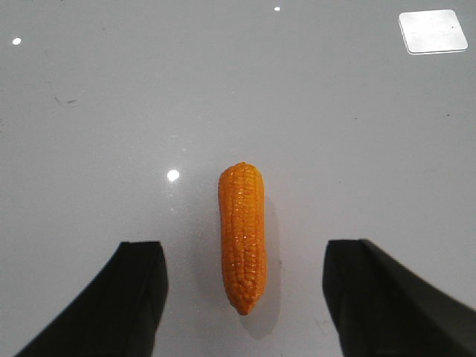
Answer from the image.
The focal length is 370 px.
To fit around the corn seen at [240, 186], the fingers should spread 3.7 cm.
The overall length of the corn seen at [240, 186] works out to 13.4 cm.
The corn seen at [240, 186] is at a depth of 33.8 cm.
